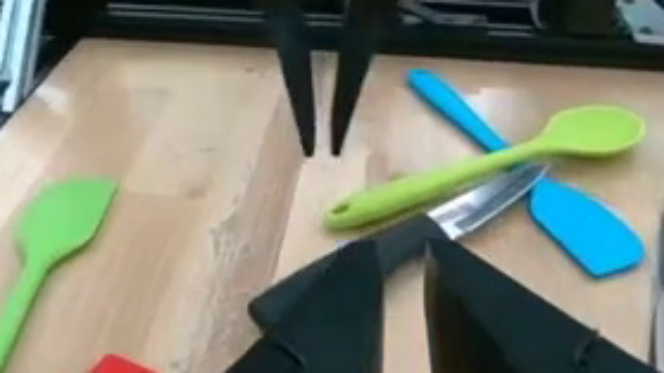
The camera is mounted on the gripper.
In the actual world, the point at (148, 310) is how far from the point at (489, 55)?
approx 30.7cm
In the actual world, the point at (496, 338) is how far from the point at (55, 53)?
approx 51.6cm
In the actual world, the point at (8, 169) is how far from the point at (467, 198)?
approx 25.1cm
